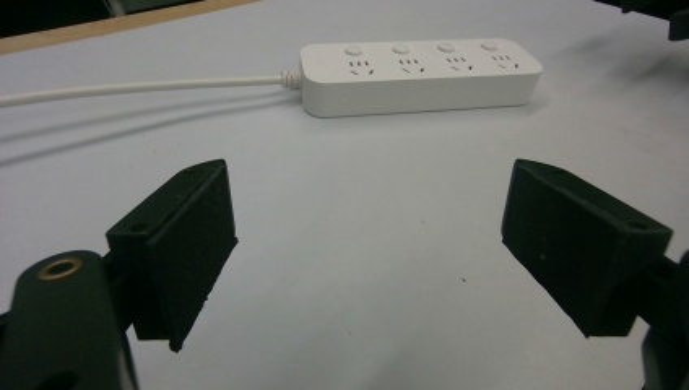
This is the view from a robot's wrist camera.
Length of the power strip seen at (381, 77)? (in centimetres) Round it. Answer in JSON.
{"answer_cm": 20}
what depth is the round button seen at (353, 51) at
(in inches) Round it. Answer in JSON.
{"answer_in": 12}
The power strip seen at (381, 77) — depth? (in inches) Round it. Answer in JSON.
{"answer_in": 11}
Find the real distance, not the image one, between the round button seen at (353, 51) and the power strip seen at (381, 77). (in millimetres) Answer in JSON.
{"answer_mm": 46}
